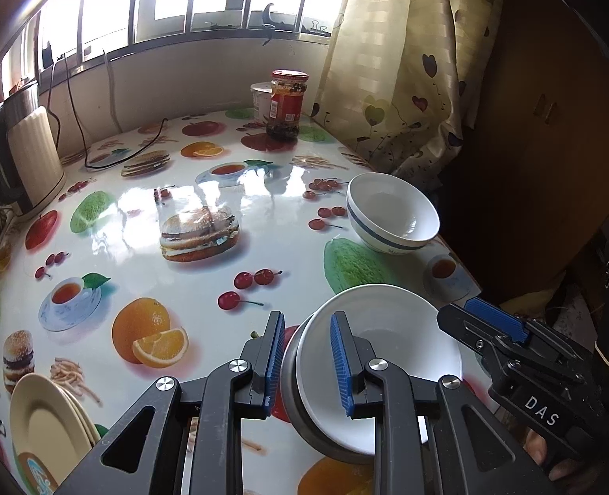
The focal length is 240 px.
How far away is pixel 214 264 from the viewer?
234mm

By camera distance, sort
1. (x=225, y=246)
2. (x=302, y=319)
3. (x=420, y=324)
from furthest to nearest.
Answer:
(x=225, y=246) → (x=302, y=319) → (x=420, y=324)

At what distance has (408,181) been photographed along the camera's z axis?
56.4 cm

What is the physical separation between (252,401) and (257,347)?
28 mm

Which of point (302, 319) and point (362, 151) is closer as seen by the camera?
point (302, 319)

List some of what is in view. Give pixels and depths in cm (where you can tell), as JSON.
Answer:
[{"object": "desk", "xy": [236, 189], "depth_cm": 31.5}, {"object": "white plastic tub", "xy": [260, 99], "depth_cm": 42.4}, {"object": "black cable", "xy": [149, 144]}, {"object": "cream heart-patterned curtain", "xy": [405, 84], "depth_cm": 50.6}]

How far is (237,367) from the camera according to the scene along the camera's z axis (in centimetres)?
7.6

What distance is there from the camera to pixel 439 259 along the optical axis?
288 mm

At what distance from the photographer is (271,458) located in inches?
5.05

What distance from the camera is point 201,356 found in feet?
0.567

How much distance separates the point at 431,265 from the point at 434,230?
6.3 centimetres

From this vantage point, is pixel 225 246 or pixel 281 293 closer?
pixel 281 293

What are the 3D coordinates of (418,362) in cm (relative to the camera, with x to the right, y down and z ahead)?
(7.7, 7.7, 13.7)

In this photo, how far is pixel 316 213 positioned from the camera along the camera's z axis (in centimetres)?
30.5

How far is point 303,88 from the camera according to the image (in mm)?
368

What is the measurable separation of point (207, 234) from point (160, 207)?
0.290ft

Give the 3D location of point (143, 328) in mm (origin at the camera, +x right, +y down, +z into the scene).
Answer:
(-146, 71, 176)

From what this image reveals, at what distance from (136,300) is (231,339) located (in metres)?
0.105
